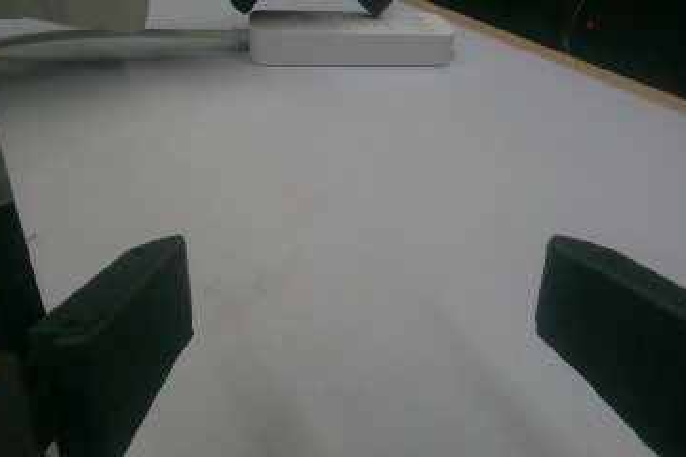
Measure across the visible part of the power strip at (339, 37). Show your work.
Actual size ≈ 19.2 cm
Edge pixels: (250, 37), (452, 37)
Size in the image = 452 - 250 = 202 px
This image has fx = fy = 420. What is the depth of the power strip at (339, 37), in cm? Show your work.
Distance from the camera = focal length × actual size / size in the image = 420 × 19.2 / 202 = 39.9 cm
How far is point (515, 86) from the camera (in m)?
0.395
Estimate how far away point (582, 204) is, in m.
0.265
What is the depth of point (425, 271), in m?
0.214
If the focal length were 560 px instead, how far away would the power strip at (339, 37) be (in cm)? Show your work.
Distance from the camera = focal length × actual size / size in the image = 560 × 19.2 / 202 = 53.2 cm
